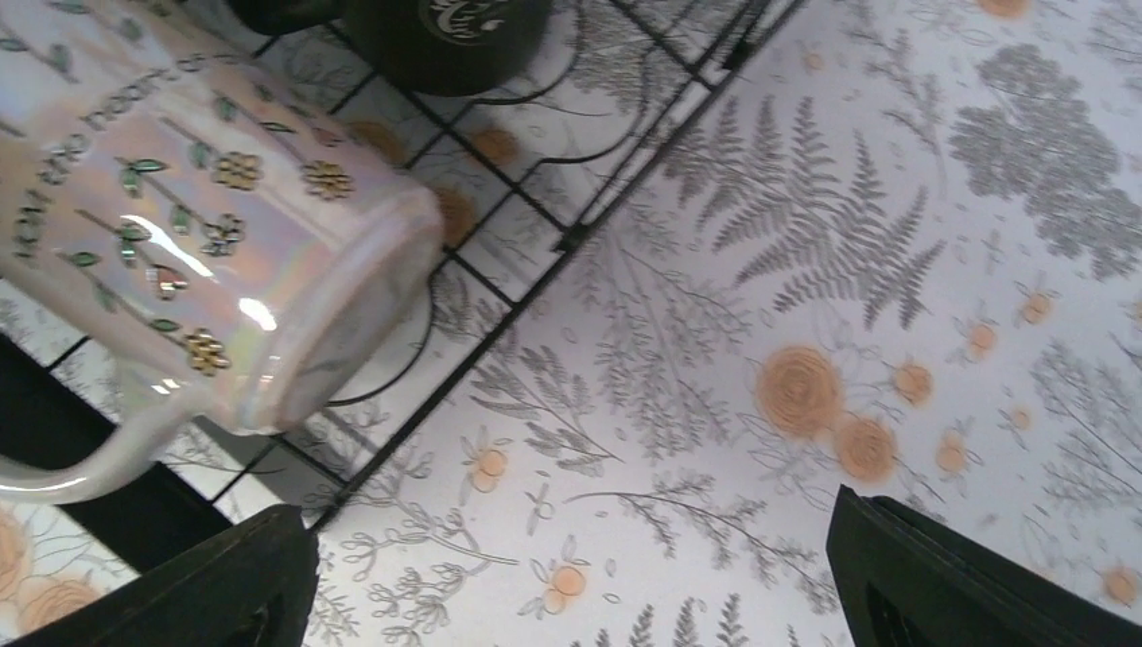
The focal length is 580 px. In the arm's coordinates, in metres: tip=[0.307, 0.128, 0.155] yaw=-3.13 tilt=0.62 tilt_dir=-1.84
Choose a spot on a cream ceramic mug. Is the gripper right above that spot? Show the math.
Cream ceramic mug: pixel (224, 239)
Going straight down, the gripper lands at: (523, 463)
Offset right in the picture ≈ -0.074 m
Offset up in the picture ≈ 0.059 m
Picture right, in the arm's axes = (cos(yaw), sin(yaw)) = (cos(-3.13), sin(-3.13)) = (-1.000, -0.012)
Picture up, in the arm's axes = (-sin(yaw), cos(yaw)) = (0.012, -1.000)
Move = offset right · picture right + offset up · picture up = -0.074 · (-1.000, -0.012) + 0.059 · (0.012, -1.000) = (0.075, -0.058) m
Goal = tip + move = (0.307, 0.128) + (0.075, -0.058) = (0.382, 0.070) m
Length of the move = √(0.075² + (-0.058)²) = 0.095 m
Lined up (within 0.02 m)? 0.095 ≥ 0.02, so no
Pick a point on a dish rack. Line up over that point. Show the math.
Dish rack: pixel (672, 46)
Going straight down, the gripper lands at: (523, 463)
Offset right in the picture ≈ 0.067 m
Offset up in the picture ≈ 0.188 m
Picture right, in the arm's axes = (cos(yaw), sin(yaw)) = (cos(-3.13), sin(-3.13)) = (-1.000, -0.012)
Picture up, in the arm's axes = (-sin(yaw), cos(yaw)) = (0.012, -1.000)
Move = offset right · picture right + offset up · picture up = 0.067 · (-1.000, -0.012) + 0.188 · (0.012, -1.000) = (-0.065, -0.189) m
Goal = tip + move = (0.307, 0.128) + (-0.065, -0.189) = (0.242, -0.061) m
Length of the move = √((-0.065)² + (-0.189)²) = 0.200 m
Lined up before the move (within 0.02 m)? 0.200 ≥ 0.02, so no
